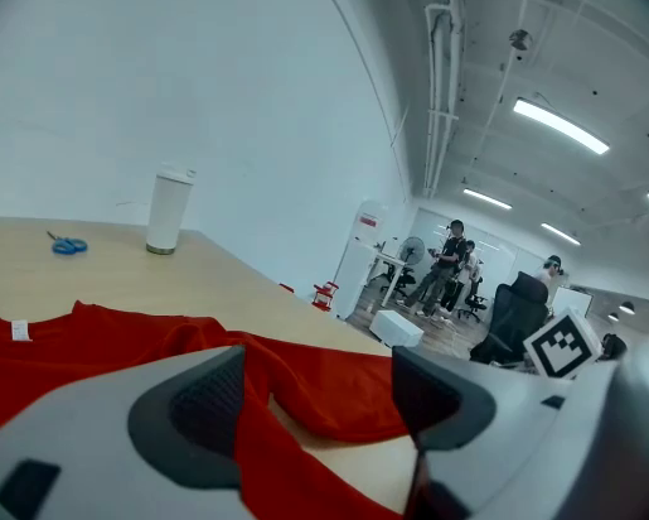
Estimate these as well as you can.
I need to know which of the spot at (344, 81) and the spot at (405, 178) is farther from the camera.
The spot at (405, 178) lies farther out.
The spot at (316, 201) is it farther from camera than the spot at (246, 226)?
Yes.
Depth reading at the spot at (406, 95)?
About 1.87 m from the camera.
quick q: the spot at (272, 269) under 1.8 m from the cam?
Yes.
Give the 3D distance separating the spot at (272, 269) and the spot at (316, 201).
About 0.54 m, straight-line.
